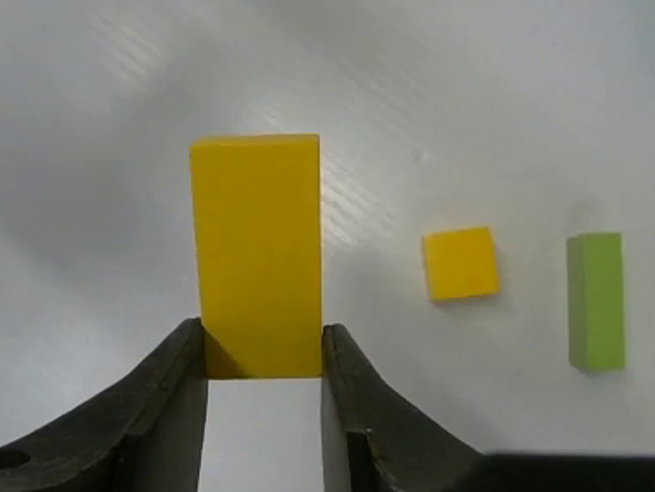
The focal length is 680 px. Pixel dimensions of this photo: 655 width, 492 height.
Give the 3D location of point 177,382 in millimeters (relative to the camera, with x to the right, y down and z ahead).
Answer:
(-23, 21, 104)

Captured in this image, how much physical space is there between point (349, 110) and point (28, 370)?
0.18 metres

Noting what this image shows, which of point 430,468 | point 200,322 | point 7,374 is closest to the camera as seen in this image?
point 430,468

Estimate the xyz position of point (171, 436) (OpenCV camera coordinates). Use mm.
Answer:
(-22, 27, 95)

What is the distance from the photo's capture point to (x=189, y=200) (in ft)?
0.95

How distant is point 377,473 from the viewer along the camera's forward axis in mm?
68

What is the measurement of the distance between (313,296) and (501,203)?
161mm

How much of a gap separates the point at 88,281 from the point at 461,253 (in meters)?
0.16

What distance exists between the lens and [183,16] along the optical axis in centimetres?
29.6

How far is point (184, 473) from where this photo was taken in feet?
0.36

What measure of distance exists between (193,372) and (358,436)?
1.76 inches

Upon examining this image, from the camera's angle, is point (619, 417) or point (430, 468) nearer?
point (430, 468)

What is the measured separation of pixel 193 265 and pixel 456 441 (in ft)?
0.71

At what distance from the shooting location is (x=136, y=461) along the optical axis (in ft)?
0.25

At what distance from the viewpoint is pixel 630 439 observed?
268 millimetres

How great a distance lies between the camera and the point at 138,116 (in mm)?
295

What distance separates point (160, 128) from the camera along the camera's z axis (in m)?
0.29

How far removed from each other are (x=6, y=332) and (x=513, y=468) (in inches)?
11.97

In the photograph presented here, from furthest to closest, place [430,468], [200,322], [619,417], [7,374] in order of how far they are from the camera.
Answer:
[7,374] > [619,417] > [200,322] > [430,468]

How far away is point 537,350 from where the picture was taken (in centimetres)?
27.3

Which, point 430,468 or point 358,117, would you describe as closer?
point 430,468

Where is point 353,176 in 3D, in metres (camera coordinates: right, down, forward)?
(0.010, -0.029, 0.285)
